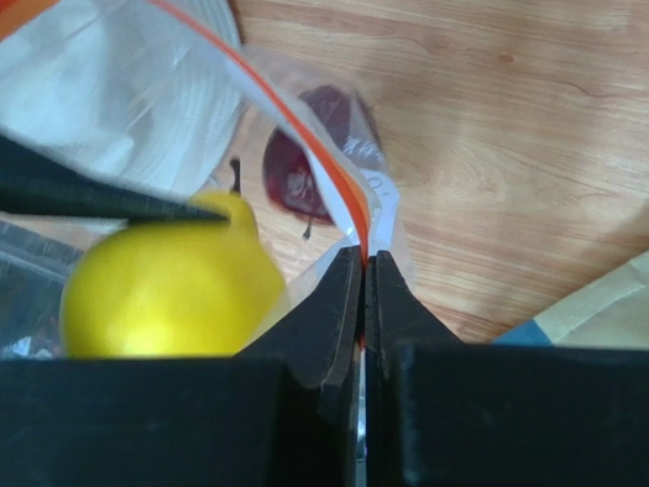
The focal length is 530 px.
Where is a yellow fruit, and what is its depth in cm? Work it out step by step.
Position in the image: (176, 286)
Endpoints: (64, 344), (264, 251)
Size in pixels = √((264 - 64)² + (344 - 251)²) = 221 px
Physical size ≈ 6.2 cm
Depth = focal length × physical size / size in pixels = 530 × 6.2 / 221 = 14.9 cm
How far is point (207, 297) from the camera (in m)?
0.149
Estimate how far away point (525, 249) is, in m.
0.381
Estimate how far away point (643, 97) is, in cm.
33.1
